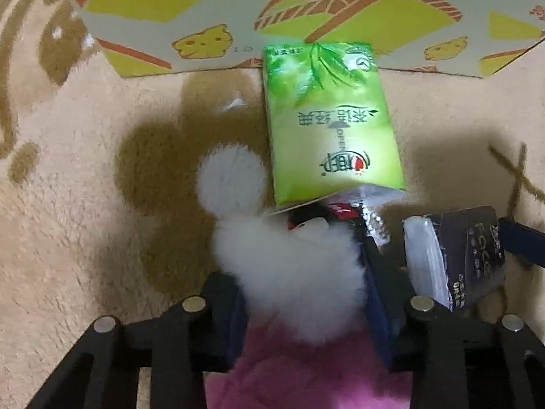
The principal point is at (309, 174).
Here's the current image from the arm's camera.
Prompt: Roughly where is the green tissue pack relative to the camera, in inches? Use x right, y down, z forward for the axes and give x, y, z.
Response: 0.4, -0.6, 4.7

